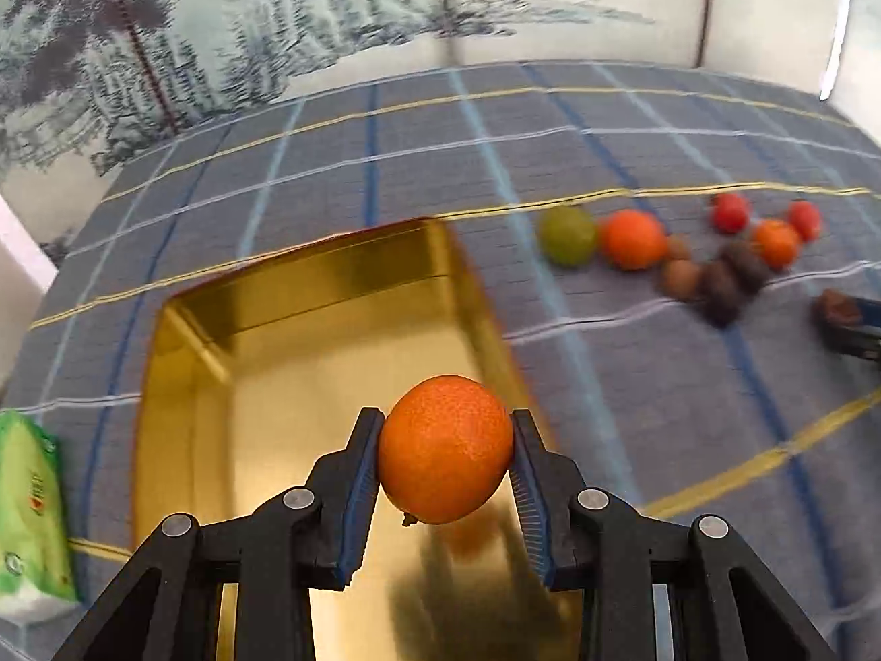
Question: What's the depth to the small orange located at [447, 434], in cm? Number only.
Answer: 9.6

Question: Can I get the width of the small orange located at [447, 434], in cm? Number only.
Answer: 3.4

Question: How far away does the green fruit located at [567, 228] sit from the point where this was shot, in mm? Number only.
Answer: 227

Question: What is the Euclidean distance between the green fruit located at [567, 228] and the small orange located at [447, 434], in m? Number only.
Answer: 0.167

